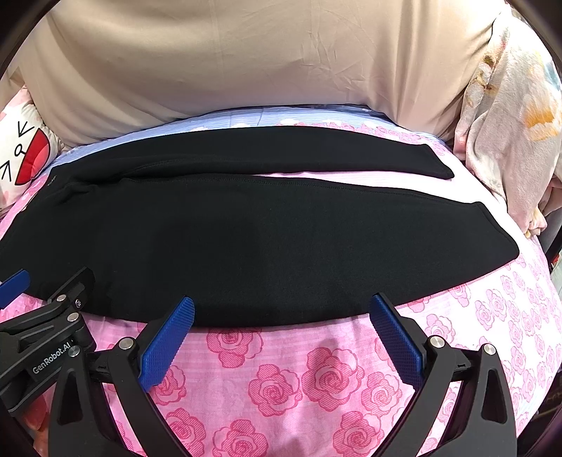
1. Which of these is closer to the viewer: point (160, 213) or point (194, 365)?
Point (194, 365).
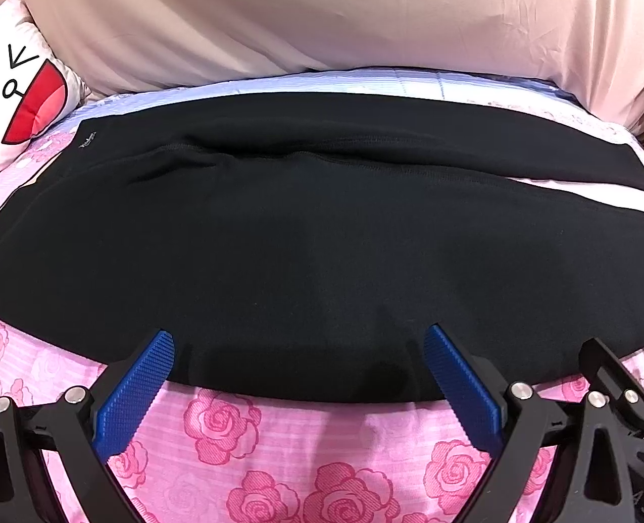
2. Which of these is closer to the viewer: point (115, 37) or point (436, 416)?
Point (436, 416).
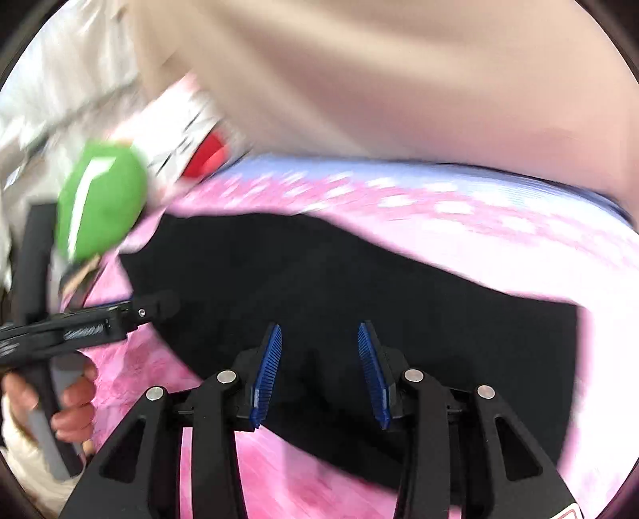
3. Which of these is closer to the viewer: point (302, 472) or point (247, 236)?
Point (302, 472).
